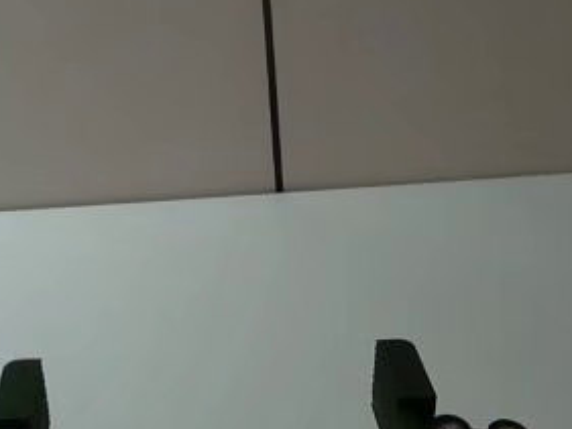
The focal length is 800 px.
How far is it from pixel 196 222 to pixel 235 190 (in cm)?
3.3

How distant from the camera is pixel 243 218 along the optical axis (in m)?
0.46

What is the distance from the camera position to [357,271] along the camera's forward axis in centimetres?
42.1

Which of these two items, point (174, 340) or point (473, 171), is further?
point (473, 171)

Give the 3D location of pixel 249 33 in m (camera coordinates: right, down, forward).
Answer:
(-0.019, -0.095, 0.413)

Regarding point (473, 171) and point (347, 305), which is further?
point (473, 171)

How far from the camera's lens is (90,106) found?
437 mm

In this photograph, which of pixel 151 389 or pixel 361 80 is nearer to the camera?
pixel 151 389

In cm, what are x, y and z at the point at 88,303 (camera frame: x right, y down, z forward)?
(-10.1, 4.6, 40.7)

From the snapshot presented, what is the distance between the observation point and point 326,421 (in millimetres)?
353

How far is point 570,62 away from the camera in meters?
0.43

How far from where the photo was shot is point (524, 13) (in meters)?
0.41

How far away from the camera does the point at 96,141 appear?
451 mm

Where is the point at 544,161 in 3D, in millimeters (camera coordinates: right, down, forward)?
(145, -31, 473)

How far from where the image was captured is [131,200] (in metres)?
0.48

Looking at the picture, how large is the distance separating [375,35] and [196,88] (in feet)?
0.33

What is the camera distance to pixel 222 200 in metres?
0.47

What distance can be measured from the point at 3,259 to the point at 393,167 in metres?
0.23

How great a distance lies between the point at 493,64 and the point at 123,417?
10.18 inches

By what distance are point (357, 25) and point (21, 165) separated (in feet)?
0.69

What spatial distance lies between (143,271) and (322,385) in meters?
0.12
